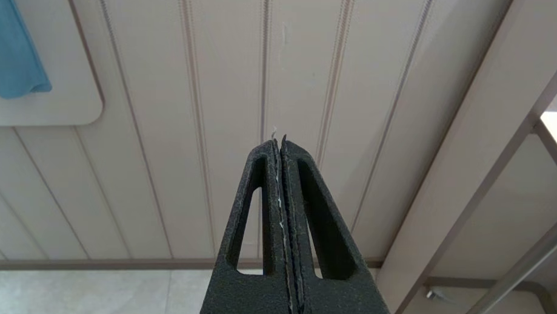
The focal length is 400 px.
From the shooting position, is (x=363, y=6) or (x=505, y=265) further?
(x=505, y=265)

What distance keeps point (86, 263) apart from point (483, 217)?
1.004m

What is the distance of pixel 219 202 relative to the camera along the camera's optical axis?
912 millimetres

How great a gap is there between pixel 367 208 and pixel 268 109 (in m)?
0.381

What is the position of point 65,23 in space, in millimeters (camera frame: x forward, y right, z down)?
(566, -314, -197)

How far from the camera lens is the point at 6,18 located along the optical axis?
532 mm

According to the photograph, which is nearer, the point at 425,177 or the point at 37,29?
the point at 37,29

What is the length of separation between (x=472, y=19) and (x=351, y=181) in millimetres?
386

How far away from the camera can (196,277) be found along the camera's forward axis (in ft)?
3.553

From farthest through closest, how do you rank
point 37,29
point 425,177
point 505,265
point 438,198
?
point 505,265 > point 425,177 > point 438,198 > point 37,29

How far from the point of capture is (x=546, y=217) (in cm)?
91.5

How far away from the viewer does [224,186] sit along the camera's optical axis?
0.870 m

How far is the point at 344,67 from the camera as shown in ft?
2.201

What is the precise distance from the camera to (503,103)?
58.6 centimetres

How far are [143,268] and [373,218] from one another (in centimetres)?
63.5

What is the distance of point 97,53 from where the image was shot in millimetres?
620

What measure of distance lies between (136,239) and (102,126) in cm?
38.8

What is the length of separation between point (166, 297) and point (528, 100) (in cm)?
90.8

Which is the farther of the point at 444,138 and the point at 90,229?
the point at 90,229

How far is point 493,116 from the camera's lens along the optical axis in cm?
61.0

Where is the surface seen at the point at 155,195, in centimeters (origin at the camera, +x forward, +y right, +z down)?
(88.0, -27.9, 8.8)

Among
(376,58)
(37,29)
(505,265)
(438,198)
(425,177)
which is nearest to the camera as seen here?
(37,29)

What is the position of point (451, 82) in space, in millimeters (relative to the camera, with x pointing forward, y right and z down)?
(706, 291, -126)
